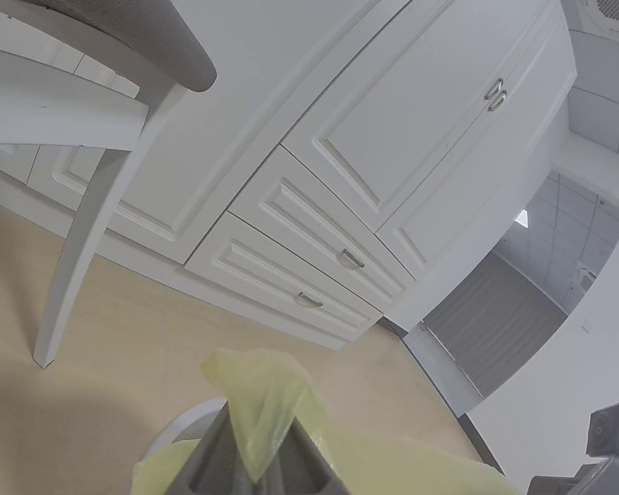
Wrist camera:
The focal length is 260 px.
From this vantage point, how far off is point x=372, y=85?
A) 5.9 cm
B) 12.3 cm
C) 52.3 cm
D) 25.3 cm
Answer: C) 52.3 cm
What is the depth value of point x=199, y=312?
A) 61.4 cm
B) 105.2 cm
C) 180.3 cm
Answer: A) 61.4 cm
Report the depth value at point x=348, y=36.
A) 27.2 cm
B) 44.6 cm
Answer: B) 44.6 cm
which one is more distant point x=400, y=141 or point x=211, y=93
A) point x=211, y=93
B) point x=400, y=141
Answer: B) point x=400, y=141
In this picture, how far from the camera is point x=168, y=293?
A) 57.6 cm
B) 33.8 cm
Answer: A) 57.6 cm
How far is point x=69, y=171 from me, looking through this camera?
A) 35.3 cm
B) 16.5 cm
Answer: A) 35.3 cm
